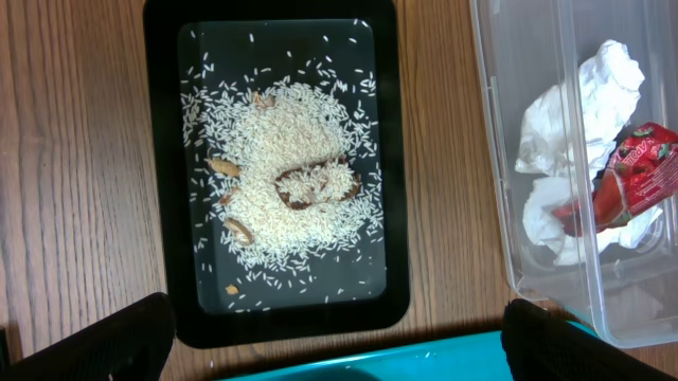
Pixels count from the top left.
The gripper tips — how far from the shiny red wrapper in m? roughly 0.339 m
